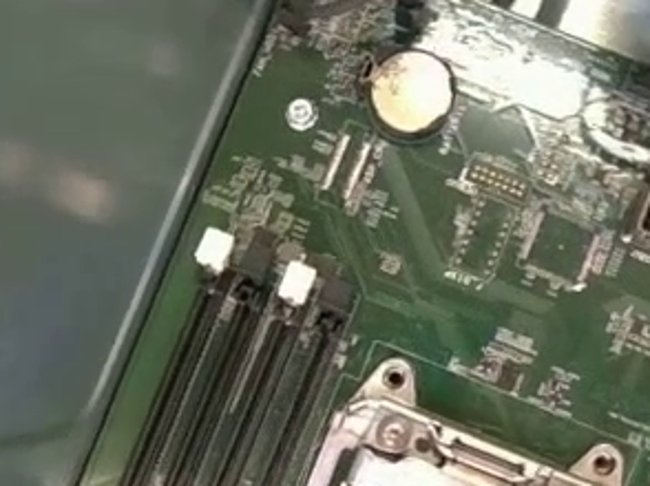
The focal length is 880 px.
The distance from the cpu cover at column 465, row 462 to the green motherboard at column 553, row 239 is 0.059 m.
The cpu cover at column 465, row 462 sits 0.205 m from the camera.
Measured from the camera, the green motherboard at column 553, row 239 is 0.216 m away.
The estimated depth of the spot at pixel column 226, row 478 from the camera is 0.213 m.
